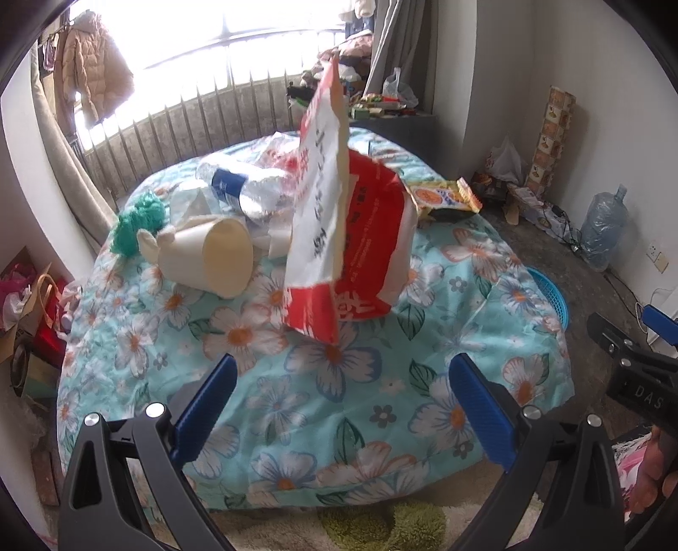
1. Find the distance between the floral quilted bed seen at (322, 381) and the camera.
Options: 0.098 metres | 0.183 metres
0.183 metres
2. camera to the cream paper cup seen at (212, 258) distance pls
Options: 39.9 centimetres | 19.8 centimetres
19.8 centimetres
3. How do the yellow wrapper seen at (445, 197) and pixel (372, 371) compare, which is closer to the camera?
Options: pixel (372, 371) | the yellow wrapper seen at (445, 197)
pixel (372, 371)
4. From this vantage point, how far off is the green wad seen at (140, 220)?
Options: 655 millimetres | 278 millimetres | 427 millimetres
278 millimetres
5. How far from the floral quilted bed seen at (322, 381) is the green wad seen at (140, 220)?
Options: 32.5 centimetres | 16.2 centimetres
32.5 centimetres
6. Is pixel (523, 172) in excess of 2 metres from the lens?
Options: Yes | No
No
